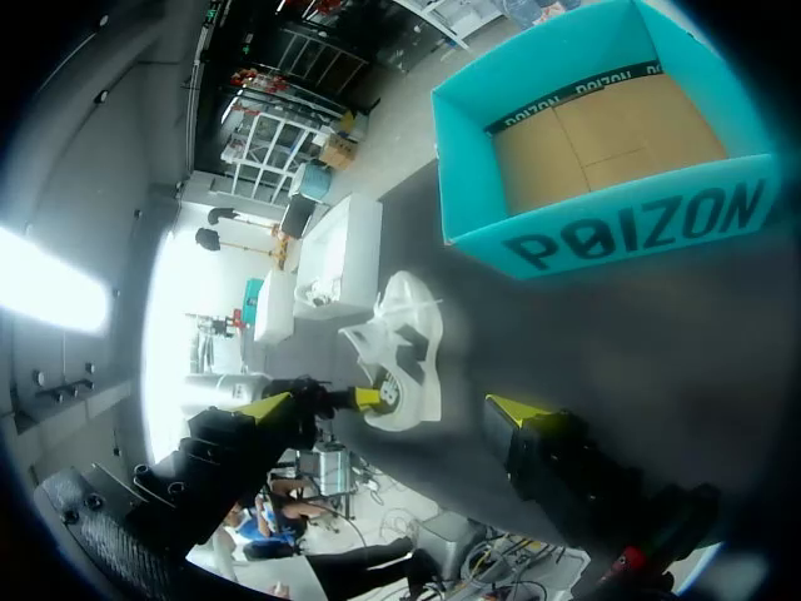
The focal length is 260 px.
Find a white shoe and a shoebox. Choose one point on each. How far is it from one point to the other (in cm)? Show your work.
White shoe: pixel (396, 344), depth ≈ 42.4 cm
Shoebox: pixel (338, 153), depth ≈ 286.5 cm
Difference across the image ≈ 202.8 cm
Depth difference = 286.5 − 42.4 = 244.1 cm
Total distance = √(difference across the image² + depth difference²) = √(202.8² + 244.1²) = 317.4 cm
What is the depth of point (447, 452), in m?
0.391
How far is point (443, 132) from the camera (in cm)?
29.6
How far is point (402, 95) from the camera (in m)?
2.331
